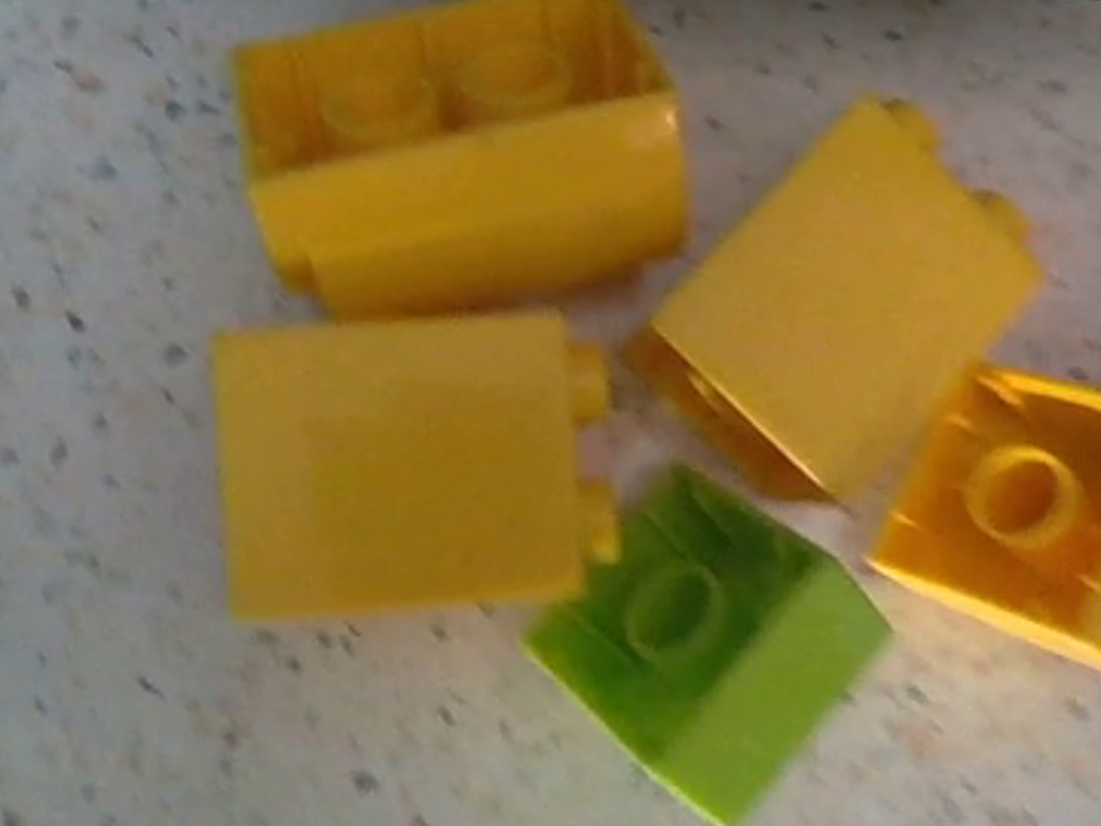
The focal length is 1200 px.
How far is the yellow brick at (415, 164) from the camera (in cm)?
12.7
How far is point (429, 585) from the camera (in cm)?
13.0
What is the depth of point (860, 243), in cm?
13.8
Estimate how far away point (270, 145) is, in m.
0.132
